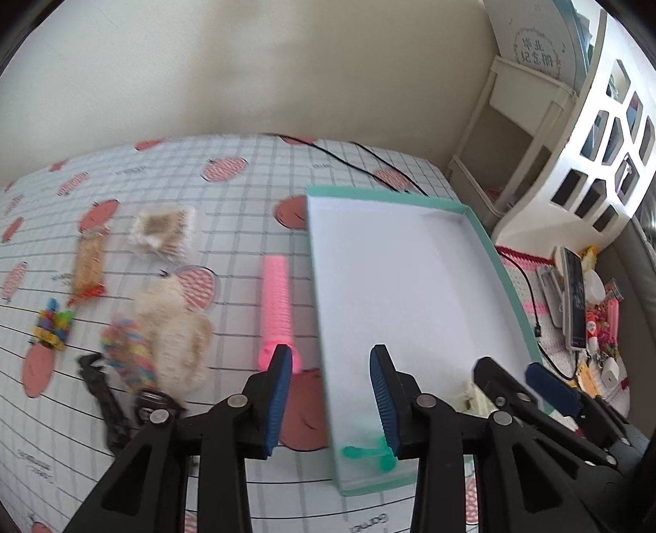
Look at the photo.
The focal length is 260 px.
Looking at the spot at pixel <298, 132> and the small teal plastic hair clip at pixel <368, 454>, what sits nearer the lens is the small teal plastic hair clip at pixel <368, 454>.
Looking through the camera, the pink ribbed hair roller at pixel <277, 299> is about 0.201 metres away.
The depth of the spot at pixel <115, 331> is 0.132 metres.
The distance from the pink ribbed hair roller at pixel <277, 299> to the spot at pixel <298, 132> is 0.432 metres.
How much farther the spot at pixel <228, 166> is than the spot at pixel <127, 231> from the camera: 0.103 metres.
